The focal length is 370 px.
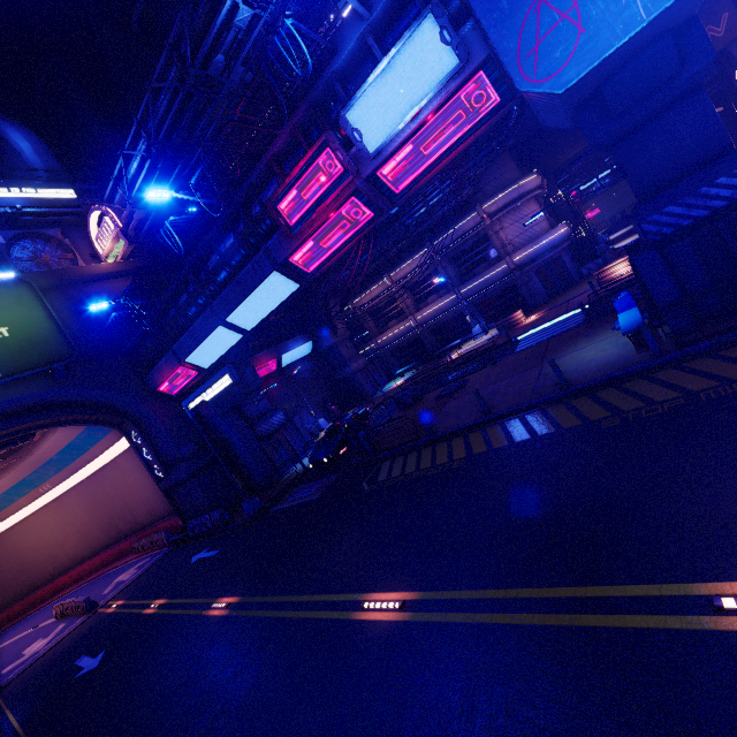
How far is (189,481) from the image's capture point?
23.8m

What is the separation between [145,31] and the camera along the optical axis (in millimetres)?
38312

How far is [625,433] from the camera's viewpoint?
8.57 m

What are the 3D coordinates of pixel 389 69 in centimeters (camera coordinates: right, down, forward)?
(59, -824, 1016)

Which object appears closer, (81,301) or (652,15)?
(652,15)

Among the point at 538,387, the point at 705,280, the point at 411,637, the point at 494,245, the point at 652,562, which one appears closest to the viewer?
the point at 652,562

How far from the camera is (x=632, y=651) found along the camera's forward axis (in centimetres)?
454

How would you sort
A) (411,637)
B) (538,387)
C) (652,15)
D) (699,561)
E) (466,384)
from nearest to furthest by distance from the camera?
(699,561) < (411,637) < (652,15) < (538,387) < (466,384)

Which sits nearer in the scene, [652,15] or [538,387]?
[652,15]

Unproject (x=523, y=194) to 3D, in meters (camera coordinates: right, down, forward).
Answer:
(11.91, -13.41, 28.33)

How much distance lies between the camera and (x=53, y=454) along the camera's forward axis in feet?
96.7

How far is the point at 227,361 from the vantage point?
2572 cm

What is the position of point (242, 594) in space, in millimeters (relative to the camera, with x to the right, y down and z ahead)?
(-4181, 7503, 12219)

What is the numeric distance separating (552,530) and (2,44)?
2757 inches

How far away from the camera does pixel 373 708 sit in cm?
579

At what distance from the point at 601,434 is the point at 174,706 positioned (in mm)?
12154

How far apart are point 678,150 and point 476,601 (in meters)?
12.9

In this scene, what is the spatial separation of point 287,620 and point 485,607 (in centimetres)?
558

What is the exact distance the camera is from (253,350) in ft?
104

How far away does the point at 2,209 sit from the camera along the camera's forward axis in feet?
76.0

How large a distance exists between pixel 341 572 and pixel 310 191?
1209 cm

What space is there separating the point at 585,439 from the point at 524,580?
4.42 metres

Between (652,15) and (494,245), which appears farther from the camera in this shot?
(494,245)
